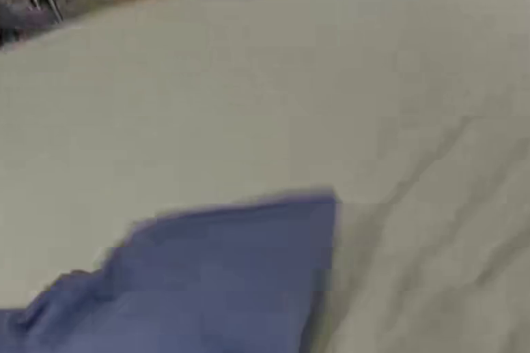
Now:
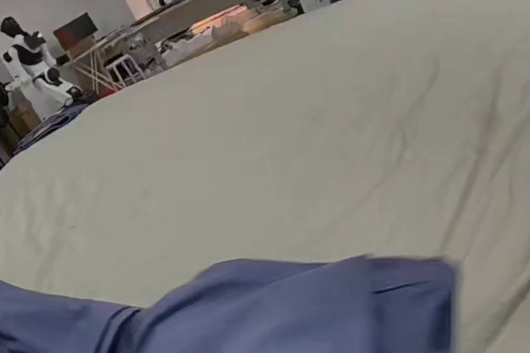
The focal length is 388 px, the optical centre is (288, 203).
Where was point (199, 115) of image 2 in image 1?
[21, 147]
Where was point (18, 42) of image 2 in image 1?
out of view
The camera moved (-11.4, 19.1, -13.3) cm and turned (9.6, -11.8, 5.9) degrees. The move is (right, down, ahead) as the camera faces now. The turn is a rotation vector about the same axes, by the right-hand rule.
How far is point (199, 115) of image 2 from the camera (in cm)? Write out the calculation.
Match in image 1: (21, 147)
Lens distortion: too large to triangulate
Depth ≈ 65.4 cm
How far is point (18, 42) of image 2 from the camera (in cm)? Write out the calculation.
Match in image 1: out of view, so can't triangulate
Depth ≈ 314.4 cm
